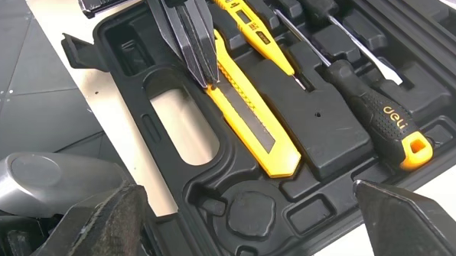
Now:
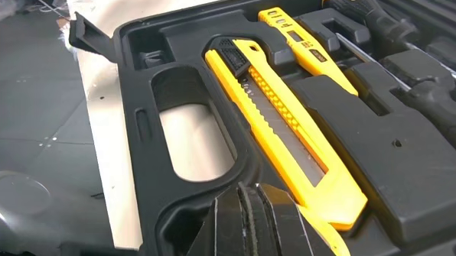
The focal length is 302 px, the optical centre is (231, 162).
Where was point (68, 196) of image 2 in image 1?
[71, 161]
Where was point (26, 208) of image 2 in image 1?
[44, 181]
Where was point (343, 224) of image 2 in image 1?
[287, 174]
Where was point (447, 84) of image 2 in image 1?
[354, 56]
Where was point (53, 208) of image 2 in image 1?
[64, 175]
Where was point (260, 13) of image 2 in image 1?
out of view
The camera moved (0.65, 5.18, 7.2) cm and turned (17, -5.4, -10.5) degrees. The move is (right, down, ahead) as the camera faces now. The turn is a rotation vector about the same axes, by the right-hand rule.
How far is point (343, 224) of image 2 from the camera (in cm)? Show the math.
In image 1: (287, 174)
Lens distortion: small
With the camera's turn undone = (287, 174) rotated by (-17, 5.4, 10.5) degrees = (310, 283)
Disparity in y = 283 - 224 = 59 px
Pixels from centre = 283 - 162 = 121 px
Depth = (focal length · move down - pixels from centre · move ahead) / disparity = (302 · 5.18 - 121 · 7.2) / 59 = (1564.36 - 871.2) / 59 = 693.16 / 59 = 11.7 cm
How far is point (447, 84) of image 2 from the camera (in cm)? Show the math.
In image 1: (354, 56)
Lens distortion: small
With the camera's turn undone = (354, 56) rotated by (-17, 5.4, 10.5) degrees = (391, 173)
Disparity in y = 173 - 84 = 89 px
Pixels from centre = 173 - 162 = 11 px
Depth = (focal length · move down - pixels from centre · move ahead) / disparity = (302 · 5.18 - 11 · 7.2) / 89 = (1564.36 - 79.2) / 89 = 1485.16 / 89 = 16.7 cm
